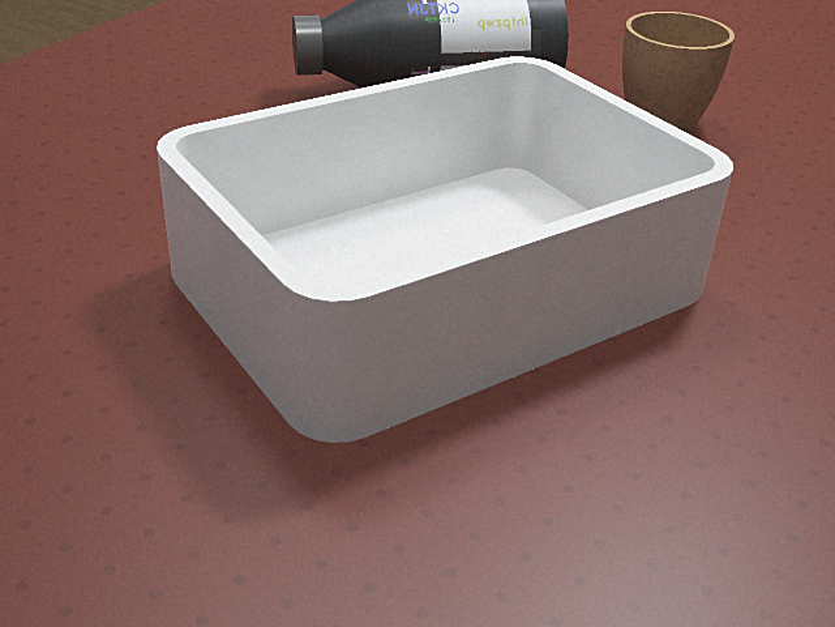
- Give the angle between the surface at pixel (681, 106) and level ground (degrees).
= 76
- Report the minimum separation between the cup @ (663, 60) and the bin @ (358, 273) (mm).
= 72
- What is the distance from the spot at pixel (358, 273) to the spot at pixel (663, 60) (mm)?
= 202
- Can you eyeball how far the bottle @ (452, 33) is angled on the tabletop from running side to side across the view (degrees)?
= 11
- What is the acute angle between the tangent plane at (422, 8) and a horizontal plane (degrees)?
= 32
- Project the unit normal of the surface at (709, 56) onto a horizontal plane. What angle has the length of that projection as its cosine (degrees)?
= 1
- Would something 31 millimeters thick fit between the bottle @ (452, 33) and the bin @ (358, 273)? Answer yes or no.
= yes
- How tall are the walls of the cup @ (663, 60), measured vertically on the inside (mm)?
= 46
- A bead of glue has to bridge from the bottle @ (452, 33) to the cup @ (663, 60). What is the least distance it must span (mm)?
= 28
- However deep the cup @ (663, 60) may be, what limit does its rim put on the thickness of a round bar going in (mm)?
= 49
